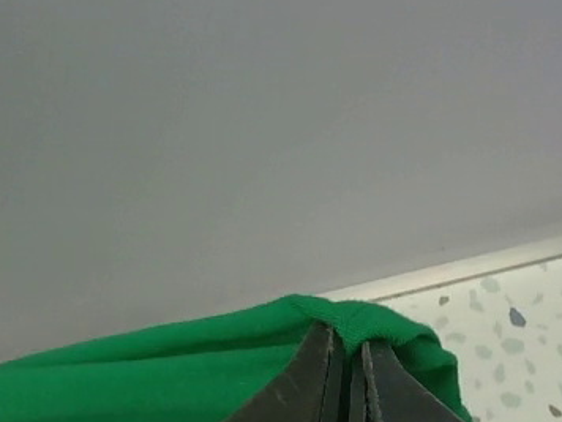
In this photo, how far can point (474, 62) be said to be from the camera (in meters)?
0.429

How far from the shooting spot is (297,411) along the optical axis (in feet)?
0.285

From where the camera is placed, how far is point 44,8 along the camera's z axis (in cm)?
38.5

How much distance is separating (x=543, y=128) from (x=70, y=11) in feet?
1.143

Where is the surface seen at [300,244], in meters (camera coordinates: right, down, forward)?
(0.019, 0.031, 0.579)

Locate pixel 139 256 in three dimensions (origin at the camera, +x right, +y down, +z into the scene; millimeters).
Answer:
(-126, 42, 579)

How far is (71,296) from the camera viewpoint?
0.621m

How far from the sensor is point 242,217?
54.5cm

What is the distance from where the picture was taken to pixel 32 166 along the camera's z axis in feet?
1.587

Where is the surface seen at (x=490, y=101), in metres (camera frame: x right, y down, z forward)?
(0.157, -0.082, 0.457)

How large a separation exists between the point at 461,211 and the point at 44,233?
36.2cm

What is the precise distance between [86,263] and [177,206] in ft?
0.381

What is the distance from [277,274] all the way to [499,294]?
8.50 inches

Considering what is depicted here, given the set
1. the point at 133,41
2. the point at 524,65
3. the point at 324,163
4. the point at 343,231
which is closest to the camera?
the point at 133,41

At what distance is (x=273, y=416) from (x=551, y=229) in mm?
561

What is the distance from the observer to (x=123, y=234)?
55.3 cm

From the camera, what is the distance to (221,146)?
1.570 feet

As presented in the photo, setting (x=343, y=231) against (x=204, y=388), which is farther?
(x=343, y=231)

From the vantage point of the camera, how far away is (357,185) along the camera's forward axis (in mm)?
522

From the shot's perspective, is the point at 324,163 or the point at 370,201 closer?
the point at 324,163

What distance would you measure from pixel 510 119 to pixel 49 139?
0.341 m

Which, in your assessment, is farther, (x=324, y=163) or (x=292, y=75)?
(x=324, y=163)

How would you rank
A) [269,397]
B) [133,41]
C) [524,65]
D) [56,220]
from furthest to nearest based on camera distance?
[56,220] > [524,65] > [133,41] > [269,397]
